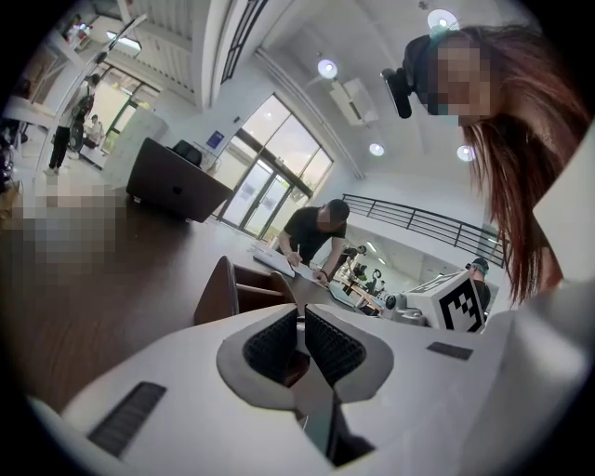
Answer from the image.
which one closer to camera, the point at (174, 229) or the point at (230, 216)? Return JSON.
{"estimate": "point at (174, 229)"}

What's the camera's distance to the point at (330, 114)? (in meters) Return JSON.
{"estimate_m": 3.98}

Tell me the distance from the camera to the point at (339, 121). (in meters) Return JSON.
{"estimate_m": 4.24}

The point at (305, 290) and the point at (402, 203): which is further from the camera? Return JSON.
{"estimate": "point at (402, 203)"}

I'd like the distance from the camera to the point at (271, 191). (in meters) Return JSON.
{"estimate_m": 4.52}

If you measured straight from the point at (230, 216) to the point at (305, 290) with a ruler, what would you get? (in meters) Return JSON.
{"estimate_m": 4.21}

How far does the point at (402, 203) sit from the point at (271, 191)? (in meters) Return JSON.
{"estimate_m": 4.49}

